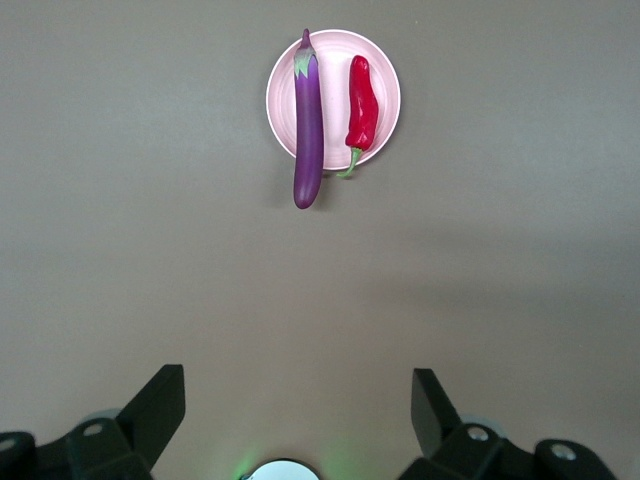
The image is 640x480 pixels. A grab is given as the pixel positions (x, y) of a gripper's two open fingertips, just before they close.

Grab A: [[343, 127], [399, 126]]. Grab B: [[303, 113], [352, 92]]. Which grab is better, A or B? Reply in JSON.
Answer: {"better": "A", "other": "too_narrow"}

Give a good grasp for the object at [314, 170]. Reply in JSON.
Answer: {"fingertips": [[342, 122], [403, 122]]}

